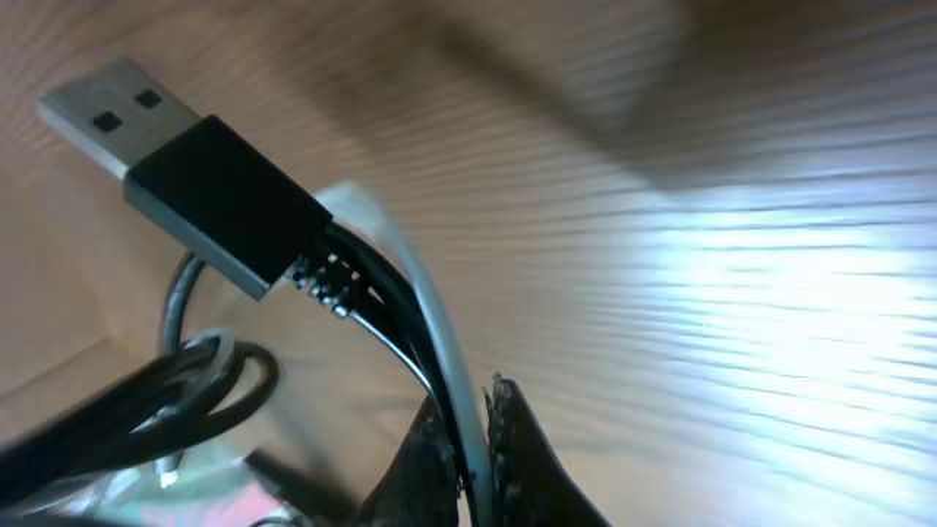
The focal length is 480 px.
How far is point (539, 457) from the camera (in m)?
0.068
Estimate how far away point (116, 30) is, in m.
0.234
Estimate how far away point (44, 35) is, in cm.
29.5
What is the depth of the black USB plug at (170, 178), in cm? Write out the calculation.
Real span ~ 2.6 cm
Edges: (142, 213), (220, 120)
Apparent span = sqrt((220 - 142)**2 + (213 - 120)**2) = 121 px
Distance = focal length * real span / apparent span = 480 * 2.6 / 121 = 10.3 cm
